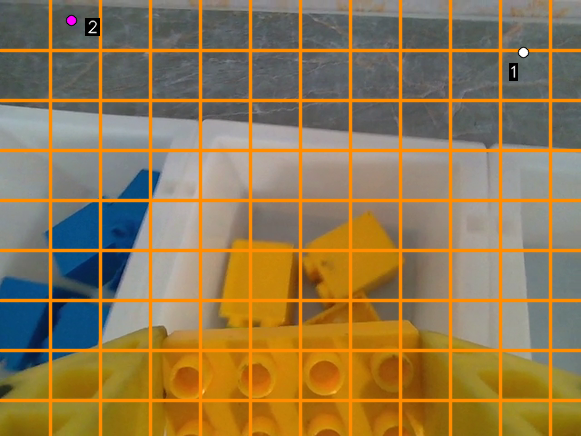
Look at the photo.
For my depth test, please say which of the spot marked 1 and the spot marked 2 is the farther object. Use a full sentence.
Measured from the camera, the farther of the spot marked 1 and the spot marked 2 is the spot marked 2.

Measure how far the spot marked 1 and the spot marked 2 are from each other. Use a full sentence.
The distance separating the spot marked 1 and the spot marked 2 is roughly 38.4 centimetres.

